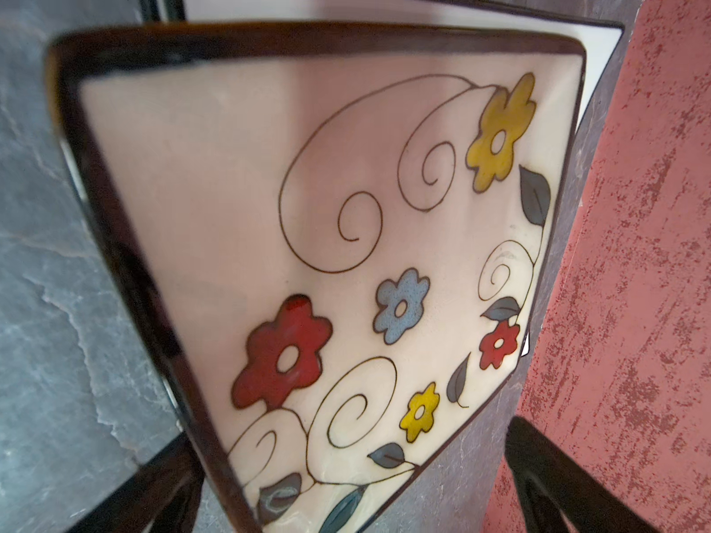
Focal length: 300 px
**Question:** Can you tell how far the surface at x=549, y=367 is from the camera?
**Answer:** 42.0 centimeters, roughly.

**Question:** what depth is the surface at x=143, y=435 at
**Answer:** Roughly 12.6 centimeters from the viewpoint.

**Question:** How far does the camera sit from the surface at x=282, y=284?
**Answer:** It's about 9.3 centimeters away.

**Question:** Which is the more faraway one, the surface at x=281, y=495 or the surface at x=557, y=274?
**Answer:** The surface at x=557, y=274 lies farther out.

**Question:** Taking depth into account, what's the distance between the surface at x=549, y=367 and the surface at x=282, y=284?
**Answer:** Roughly 45.8 centimeters in a straight line.

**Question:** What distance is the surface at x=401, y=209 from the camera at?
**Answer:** The camera is 11.6 centimeters from the surface at x=401, y=209.

